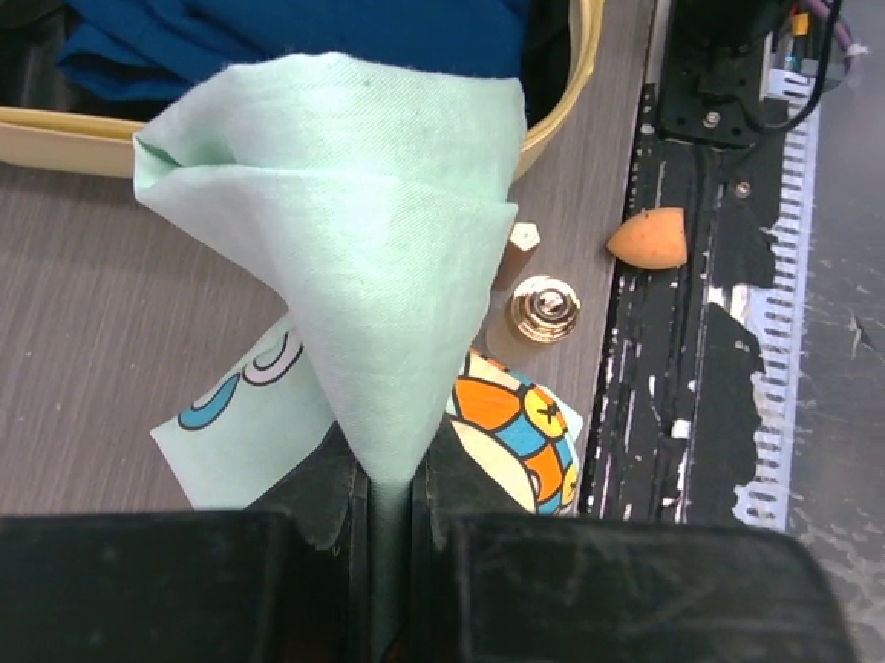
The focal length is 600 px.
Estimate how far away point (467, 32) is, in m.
0.338
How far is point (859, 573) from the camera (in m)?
0.374
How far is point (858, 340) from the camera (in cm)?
40.4
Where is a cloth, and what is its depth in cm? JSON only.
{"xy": [351, 179], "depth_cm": 8.3}
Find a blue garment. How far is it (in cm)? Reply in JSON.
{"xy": [156, 34], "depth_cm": 36.2}
